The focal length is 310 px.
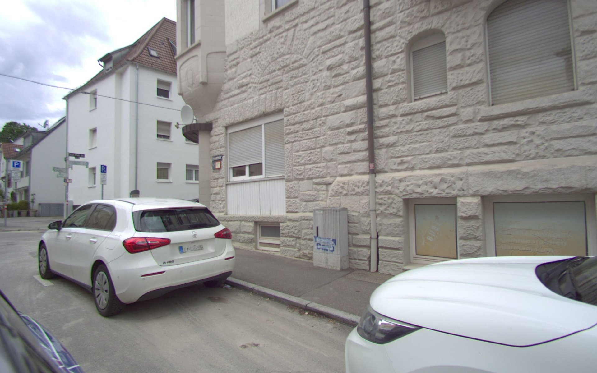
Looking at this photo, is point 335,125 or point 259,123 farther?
point 259,123

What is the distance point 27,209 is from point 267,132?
3243 centimetres

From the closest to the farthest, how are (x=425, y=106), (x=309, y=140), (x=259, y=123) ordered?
(x=425, y=106) < (x=309, y=140) < (x=259, y=123)

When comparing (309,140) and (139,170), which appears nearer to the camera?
(309,140)

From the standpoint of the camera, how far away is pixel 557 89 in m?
4.10

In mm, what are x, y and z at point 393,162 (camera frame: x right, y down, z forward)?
(1728, -385, 5359)

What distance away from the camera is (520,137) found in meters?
4.21

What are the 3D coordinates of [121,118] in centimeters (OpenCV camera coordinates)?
(-1166, -439, 2098)

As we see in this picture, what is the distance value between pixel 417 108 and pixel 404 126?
1.18 feet

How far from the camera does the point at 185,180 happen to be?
21745 mm

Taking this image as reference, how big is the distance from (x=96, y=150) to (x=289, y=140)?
20.8 m

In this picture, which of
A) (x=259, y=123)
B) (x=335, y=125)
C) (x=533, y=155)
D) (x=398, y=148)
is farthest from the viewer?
(x=259, y=123)

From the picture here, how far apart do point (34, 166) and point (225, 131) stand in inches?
1236

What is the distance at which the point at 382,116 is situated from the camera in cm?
551

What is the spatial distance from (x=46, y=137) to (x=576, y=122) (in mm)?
40817

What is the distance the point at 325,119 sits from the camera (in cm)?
636

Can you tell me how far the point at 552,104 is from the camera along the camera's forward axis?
3.97m

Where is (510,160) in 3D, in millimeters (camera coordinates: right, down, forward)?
(2981, -334, 4264)

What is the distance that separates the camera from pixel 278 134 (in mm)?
7365

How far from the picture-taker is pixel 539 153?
4.06 metres

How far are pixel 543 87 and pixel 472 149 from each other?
114 centimetres

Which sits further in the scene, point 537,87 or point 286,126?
point 286,126

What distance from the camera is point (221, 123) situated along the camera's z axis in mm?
8620
